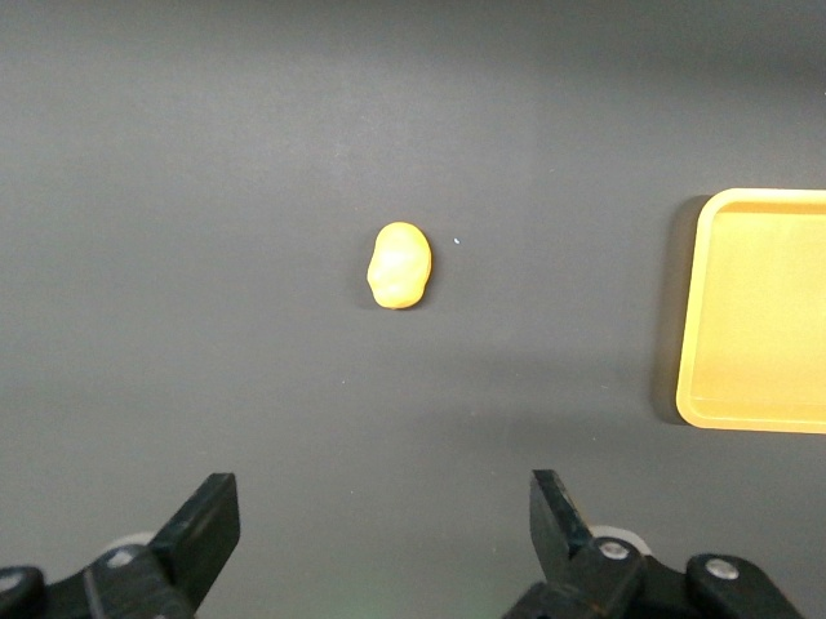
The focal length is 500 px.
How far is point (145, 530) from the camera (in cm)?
66.1
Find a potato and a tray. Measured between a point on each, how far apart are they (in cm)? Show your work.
Potato: at (398, 266), depth: about 53.0 cm
Tray: at (760, 311), depth: about 55.5 cm
Gap across the image: about 40.8 cm
Depth gap = 55.5 - 53.0 = 2.5 cm
Total distance = sqrt(gap across the image^2 + depth gap^2) = sqrt(40.8^2 + 2.5^2) = 40.9 cm
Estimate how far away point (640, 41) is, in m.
0.518
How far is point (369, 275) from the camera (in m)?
0.546
